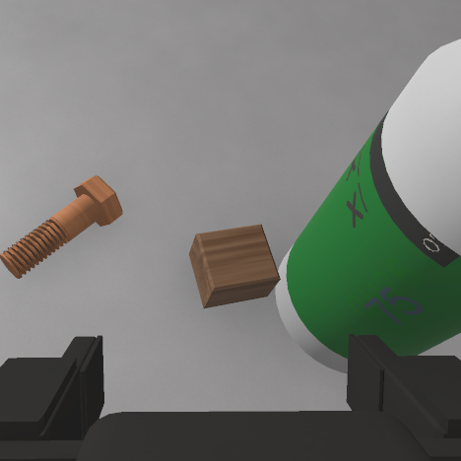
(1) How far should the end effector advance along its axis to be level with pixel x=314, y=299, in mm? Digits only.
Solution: 23
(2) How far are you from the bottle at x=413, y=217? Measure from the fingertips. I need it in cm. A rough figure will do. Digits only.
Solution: 7
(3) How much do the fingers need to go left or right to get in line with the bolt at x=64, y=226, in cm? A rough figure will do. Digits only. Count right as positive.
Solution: -6
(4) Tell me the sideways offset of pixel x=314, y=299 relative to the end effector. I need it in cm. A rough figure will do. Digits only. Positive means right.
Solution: 3
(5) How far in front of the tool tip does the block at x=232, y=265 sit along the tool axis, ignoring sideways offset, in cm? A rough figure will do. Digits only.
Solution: 4
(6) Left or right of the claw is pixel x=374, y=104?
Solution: right
